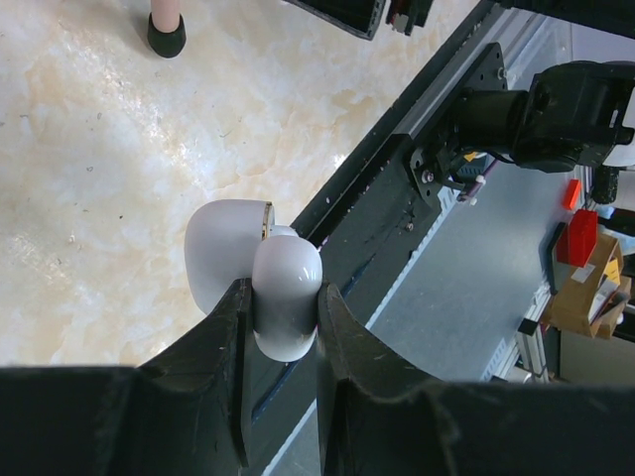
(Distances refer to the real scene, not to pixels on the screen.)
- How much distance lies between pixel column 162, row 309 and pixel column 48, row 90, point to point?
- Roughly 14.4 centimetres in a straight line.
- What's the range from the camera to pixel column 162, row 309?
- Somewhere near 27.4 centimetres.
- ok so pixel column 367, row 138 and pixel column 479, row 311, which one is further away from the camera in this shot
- I think pixel column 479, row 311.
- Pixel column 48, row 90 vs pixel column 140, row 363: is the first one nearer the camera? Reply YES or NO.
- YES.
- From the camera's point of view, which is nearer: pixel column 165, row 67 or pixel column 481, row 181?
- Pixel column 165, row 67 is the nearer one.
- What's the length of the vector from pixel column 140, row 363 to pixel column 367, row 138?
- Close to 26.1 centimetres.
